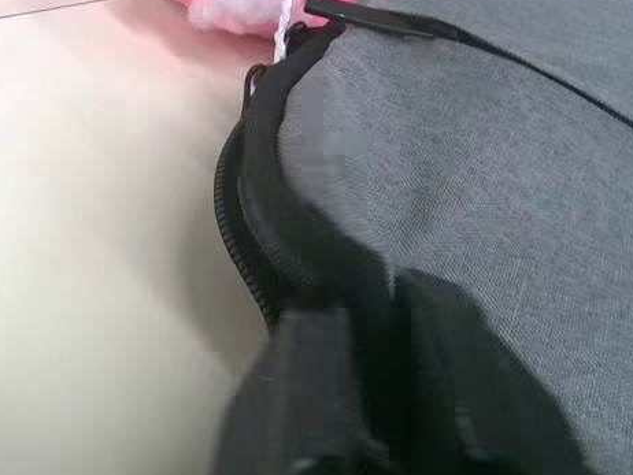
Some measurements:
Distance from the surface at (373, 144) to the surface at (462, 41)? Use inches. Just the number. 2.1
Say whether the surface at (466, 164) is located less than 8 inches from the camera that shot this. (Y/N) Y
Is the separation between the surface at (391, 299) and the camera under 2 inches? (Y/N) N
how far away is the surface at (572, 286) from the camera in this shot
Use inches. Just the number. 4.0
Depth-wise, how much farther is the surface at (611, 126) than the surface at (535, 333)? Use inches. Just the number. 1.5
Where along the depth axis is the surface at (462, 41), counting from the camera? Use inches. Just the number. 5.6
